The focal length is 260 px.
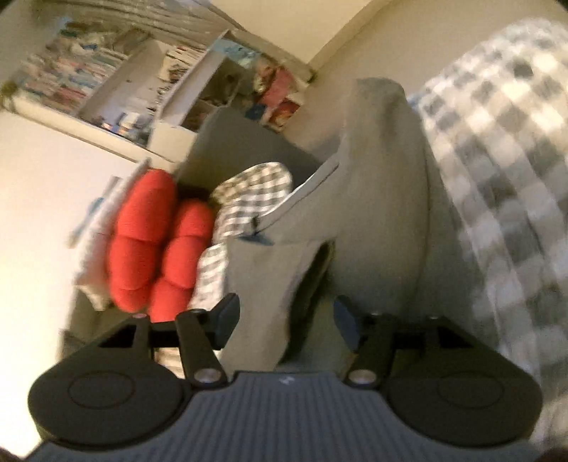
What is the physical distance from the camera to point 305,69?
1.48 meters

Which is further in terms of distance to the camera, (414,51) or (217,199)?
(414,51)

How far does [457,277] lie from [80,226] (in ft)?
2.66

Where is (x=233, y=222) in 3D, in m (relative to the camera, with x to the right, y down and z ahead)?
(-0.100, -0.026, 0.492)

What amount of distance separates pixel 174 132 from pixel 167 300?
749 millimetres

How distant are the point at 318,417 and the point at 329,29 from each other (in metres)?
1.83

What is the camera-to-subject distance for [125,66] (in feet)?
3.74

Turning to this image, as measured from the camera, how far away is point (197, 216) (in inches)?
21.18

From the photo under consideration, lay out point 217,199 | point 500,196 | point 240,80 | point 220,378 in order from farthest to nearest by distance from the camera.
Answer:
point 240,80
point 217,199
point 500,196
point 220,378

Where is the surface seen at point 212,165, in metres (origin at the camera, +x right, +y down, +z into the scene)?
(-0.152, -0.146, 0.517)

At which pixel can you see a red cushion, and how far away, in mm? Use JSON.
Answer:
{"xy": [149, 242], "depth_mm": 479}

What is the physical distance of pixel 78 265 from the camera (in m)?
0.43

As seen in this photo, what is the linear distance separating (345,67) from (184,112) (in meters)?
0.87

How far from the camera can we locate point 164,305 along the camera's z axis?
1.626ft

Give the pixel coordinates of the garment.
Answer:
(383, 198)

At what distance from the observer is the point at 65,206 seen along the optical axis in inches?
34.44

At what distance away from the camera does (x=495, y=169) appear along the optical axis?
3.70 inches

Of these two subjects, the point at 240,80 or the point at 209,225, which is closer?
the point at 209,225

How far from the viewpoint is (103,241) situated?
47.7 centimetres
